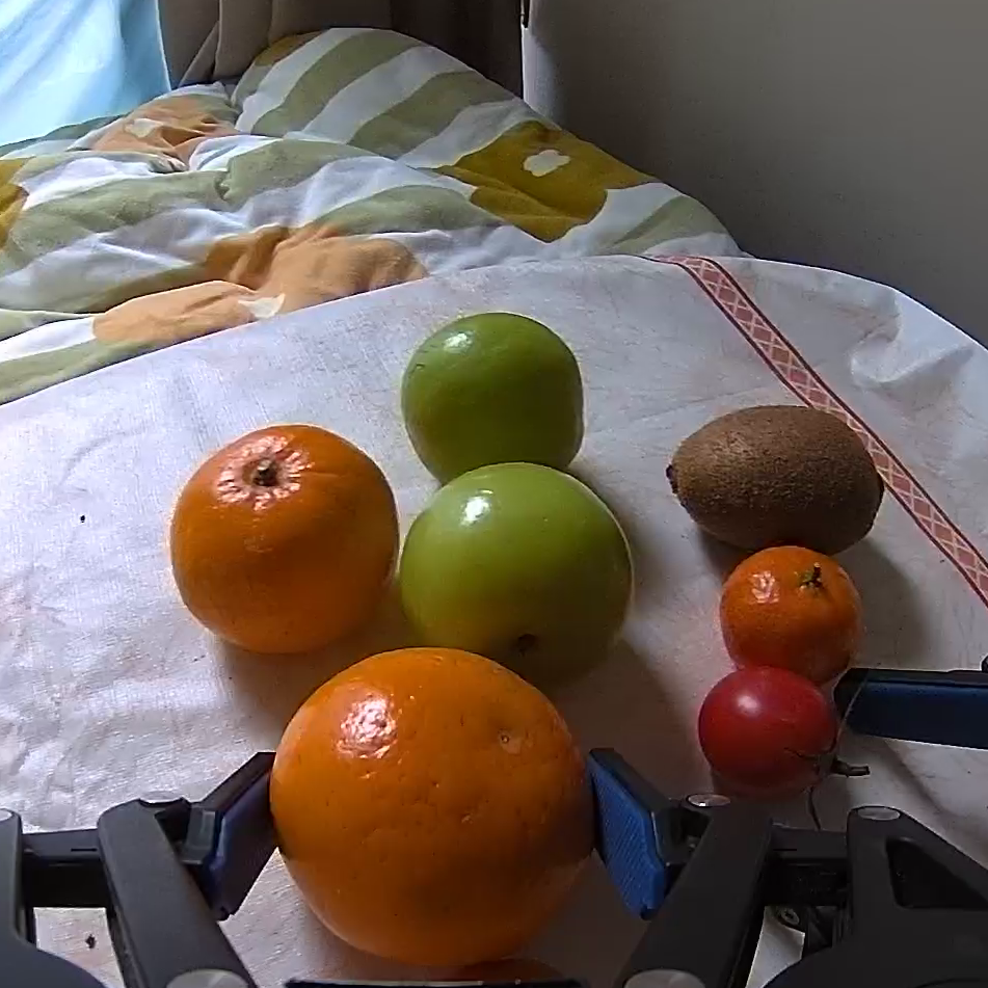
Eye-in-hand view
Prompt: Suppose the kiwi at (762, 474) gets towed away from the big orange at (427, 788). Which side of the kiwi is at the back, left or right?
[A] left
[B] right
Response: [A] left

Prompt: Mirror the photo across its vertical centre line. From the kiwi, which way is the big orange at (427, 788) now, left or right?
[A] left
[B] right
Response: [B] right

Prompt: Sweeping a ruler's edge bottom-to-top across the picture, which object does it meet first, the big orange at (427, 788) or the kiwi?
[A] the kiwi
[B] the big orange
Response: [B] the big orange

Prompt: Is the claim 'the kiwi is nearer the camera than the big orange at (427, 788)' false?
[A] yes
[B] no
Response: [A] yes

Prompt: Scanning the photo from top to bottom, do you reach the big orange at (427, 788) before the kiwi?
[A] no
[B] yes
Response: [A] no

